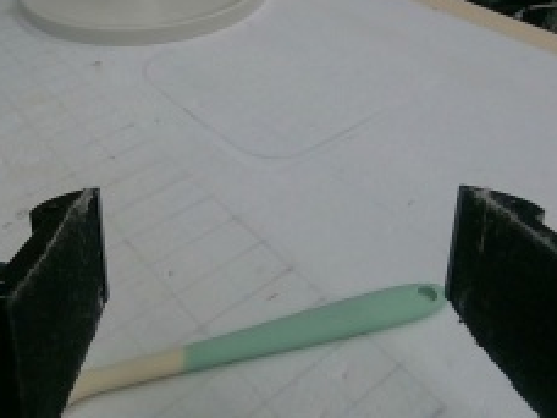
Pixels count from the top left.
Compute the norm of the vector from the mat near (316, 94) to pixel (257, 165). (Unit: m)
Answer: approx. 0.077 meters
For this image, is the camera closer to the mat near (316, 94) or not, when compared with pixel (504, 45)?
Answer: yes
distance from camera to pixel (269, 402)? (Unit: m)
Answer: approx. 0.186 meters
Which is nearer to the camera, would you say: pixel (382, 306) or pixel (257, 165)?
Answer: pixel (382, 306)
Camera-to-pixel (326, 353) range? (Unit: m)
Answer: approx. 0.201 meters
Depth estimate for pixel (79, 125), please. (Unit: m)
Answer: approx. 0.297 meters
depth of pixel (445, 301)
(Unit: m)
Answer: approx. 0.220 meters
